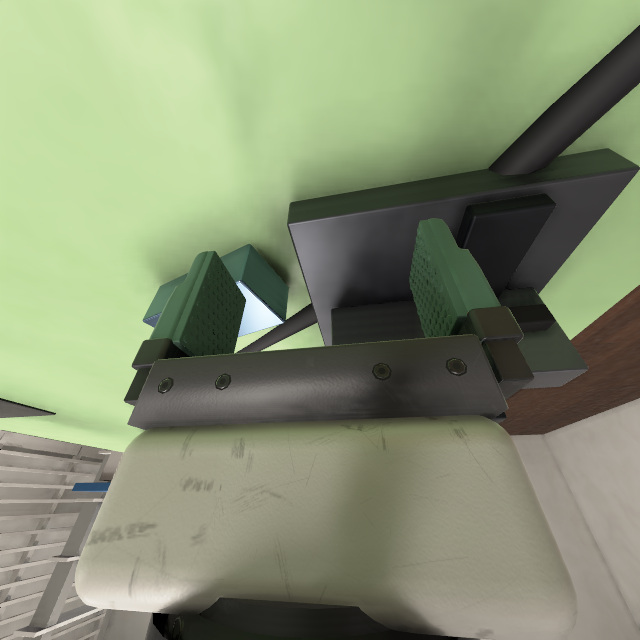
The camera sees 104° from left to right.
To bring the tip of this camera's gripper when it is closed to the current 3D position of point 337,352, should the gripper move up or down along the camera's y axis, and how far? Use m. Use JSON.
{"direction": "down", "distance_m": 0.037}

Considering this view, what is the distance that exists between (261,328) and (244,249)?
0.211 feet

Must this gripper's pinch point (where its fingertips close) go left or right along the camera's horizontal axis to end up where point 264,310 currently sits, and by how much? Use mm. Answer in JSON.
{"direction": "left", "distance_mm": 41}

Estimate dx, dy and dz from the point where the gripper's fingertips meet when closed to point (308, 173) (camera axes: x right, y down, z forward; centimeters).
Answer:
(-0.6, -5.8, 1.7)

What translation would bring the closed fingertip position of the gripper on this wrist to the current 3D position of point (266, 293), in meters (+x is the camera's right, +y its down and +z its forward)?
(-0.039, 0.008, 0.057)

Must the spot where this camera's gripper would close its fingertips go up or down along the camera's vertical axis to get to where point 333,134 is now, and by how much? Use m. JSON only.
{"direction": "up", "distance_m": 0.070}

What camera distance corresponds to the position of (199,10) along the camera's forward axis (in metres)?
0.097

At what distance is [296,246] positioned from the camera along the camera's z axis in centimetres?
15.7

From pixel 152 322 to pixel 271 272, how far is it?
0.104 m

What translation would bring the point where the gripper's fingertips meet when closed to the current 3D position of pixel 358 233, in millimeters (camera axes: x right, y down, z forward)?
(24, -25, 21)

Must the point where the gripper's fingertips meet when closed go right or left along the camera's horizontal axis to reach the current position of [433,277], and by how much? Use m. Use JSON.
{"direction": "right", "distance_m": 0.045}

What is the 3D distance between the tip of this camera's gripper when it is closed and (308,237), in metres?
0.033

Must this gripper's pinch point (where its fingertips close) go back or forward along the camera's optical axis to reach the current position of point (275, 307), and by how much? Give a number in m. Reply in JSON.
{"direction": "forward", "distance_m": 0.063}

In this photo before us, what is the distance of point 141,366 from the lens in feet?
0.277

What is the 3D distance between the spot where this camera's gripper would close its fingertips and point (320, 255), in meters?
0.038

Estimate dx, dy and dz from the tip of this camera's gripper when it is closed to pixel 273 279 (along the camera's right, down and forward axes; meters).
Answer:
(-0.037, -0.005, 0.072)

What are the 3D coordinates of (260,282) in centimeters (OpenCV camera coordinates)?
(-4.4, -2.8, 18.2)

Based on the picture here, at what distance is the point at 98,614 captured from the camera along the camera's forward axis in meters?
3.859

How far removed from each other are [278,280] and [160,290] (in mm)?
104

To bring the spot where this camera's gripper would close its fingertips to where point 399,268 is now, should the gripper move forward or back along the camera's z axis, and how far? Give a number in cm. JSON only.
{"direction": "forward", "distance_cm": 4.4}
